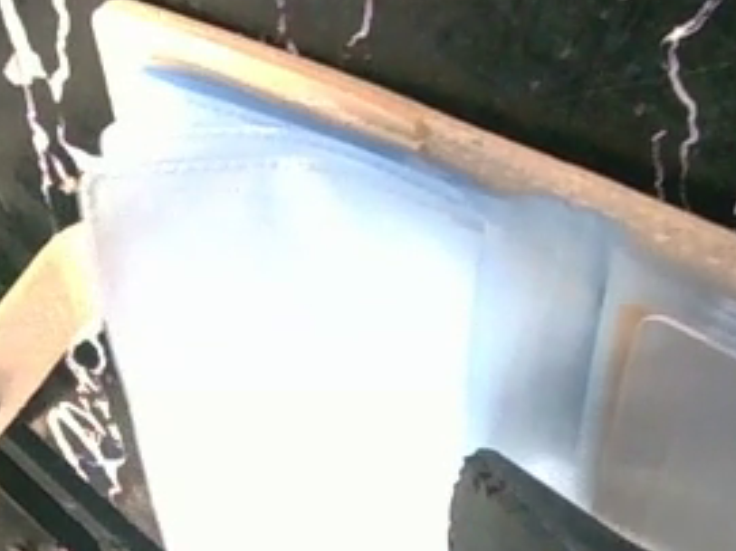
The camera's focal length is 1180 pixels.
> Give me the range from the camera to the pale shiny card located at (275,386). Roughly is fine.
168 mm.
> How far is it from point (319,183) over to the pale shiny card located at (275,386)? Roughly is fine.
35 mm.
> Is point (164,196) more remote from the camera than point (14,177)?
Nope.
